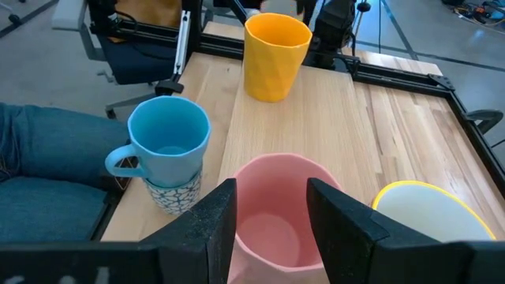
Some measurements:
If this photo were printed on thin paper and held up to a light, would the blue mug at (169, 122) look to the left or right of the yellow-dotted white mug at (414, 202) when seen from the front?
left
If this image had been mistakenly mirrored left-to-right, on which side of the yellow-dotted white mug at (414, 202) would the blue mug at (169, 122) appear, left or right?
right
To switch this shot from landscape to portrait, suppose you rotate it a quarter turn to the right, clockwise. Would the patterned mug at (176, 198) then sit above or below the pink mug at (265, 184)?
above
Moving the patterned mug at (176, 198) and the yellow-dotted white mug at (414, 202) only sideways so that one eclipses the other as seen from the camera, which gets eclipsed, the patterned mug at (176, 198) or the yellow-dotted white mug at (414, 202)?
the patterned mug
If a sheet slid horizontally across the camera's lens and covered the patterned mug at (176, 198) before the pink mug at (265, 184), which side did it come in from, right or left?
left
